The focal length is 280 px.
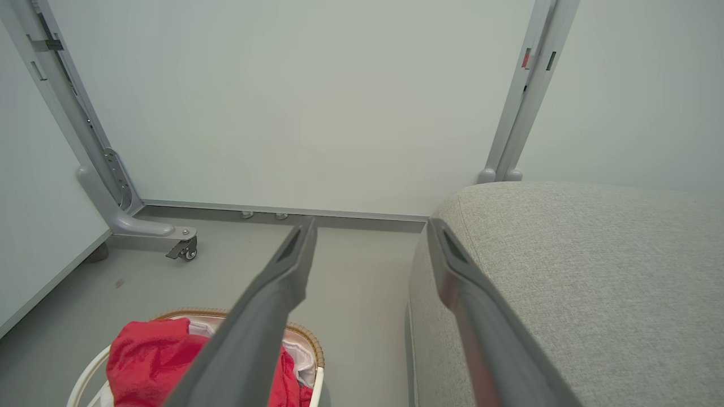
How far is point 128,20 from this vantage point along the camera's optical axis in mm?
530

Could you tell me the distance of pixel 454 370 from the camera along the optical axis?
25.6 cm

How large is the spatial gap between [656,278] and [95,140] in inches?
41.51

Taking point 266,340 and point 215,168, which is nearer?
point 266,340

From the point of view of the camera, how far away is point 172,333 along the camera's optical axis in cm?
32.4

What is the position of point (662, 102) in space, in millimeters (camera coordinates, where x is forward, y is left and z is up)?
(568, -654, 219)

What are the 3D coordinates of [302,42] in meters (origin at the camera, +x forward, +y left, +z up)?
(0.549, 0.118, 0.322)

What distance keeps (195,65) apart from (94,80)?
0.26 metres

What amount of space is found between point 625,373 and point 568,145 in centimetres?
60.4

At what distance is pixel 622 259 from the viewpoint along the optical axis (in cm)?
26.2

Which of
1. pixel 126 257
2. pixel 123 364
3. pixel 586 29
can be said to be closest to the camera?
pixel 123 364

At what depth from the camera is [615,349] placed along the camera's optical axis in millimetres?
195

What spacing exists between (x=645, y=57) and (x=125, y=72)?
1099 mm

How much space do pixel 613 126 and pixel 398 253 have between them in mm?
585

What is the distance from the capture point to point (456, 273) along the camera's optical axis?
0.08m

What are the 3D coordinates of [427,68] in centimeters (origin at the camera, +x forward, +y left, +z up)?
(56.7, -13.6, 27.7)

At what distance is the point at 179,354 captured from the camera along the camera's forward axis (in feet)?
1.07

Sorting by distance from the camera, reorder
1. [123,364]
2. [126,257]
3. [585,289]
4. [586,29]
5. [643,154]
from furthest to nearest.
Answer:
[126,257] → [643,154] → [586,29] → [123,364] → [585,289]

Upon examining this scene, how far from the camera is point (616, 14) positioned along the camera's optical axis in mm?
489

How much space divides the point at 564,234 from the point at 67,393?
0.82 m

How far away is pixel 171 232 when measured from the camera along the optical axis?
0.69 metres

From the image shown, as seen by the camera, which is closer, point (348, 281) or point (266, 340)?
point (266, 340)

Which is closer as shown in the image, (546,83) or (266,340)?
(266,340)
